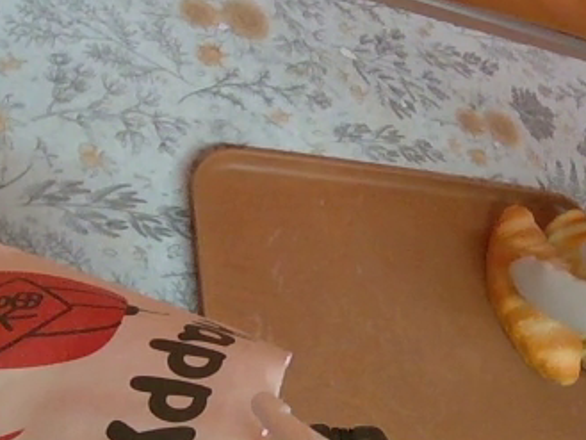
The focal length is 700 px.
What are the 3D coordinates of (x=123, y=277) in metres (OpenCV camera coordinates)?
(-0.098, 0.033, 0.409)

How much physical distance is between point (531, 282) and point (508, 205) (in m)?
0.127

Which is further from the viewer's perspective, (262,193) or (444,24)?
(444,24)

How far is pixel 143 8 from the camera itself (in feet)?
1.660

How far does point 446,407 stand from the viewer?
1.521ft

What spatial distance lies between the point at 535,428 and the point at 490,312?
89 millimetres

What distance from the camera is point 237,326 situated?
1.383 ft

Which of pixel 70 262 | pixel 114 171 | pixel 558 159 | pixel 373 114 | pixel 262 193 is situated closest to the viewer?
pixel 70 262

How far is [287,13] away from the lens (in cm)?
57.4

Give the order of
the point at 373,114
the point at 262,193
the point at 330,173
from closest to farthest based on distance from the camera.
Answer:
the point at 262,193, the point at 330,173, the point at 373,114

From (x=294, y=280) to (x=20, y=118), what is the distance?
0.195m

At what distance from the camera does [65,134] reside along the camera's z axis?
0.432 m

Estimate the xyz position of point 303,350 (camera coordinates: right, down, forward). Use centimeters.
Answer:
(0.7, 8.1, 43.4)

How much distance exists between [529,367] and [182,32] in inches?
14.11

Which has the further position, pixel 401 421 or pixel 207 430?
pixel 401 421

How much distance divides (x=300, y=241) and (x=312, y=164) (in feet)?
0.205

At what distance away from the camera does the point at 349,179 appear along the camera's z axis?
518 millimetres

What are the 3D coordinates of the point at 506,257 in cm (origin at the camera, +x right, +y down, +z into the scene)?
(16.3, 2.8, 52.2)

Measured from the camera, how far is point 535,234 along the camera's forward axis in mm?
536

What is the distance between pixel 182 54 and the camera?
1.652 ft

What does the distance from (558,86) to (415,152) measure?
0.248 m

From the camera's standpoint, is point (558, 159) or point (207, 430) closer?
point (207, 430)

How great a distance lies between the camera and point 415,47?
2.089 feet
